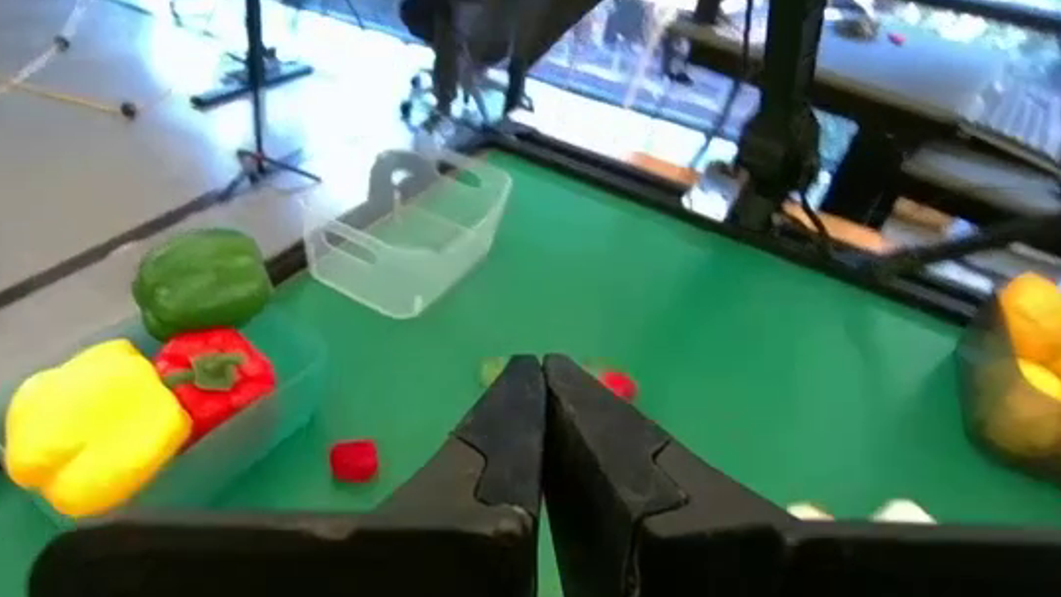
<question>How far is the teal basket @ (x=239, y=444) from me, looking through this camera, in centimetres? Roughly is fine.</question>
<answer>40 cm</answer>
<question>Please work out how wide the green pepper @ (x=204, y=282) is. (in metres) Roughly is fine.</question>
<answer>0.08 m</answer>
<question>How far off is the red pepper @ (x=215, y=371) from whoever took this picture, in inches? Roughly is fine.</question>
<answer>16 in</answer>
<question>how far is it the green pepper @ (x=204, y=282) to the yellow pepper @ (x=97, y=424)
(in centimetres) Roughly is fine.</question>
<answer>13 cm</answer>
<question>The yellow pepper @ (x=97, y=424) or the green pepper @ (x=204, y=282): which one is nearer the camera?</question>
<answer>The yellow pepper</answer>
